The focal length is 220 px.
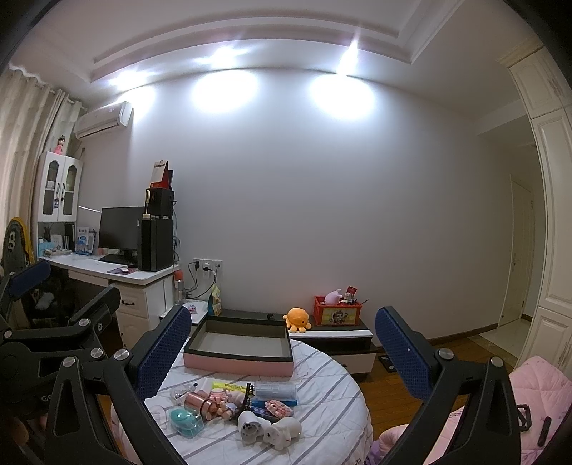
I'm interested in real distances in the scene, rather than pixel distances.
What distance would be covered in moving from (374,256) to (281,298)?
82.5 centimetres

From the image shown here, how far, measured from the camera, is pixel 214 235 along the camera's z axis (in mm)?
1648

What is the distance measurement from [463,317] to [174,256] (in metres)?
2.996

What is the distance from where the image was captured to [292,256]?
166.8 centimetres

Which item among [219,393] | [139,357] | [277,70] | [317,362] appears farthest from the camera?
[277,70]

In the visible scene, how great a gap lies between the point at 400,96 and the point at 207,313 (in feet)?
8.638

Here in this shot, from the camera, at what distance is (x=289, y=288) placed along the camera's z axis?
1.682 metres

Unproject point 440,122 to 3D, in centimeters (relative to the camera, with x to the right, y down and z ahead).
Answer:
(168.3, -130.0, 159.9)

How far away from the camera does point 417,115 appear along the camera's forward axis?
1597 millimetres

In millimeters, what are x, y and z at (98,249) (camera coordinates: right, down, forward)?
(-1783, 39, 1603)

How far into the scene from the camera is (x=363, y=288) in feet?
5.562

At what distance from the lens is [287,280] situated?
1678 mm

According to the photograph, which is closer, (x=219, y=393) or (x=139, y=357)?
(x=139, y=357)

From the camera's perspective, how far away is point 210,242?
1651 millimetres

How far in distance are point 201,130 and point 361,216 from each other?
1508 millimetres

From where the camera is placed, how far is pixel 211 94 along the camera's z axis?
5.153 feet

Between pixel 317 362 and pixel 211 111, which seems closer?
pixel 317 362
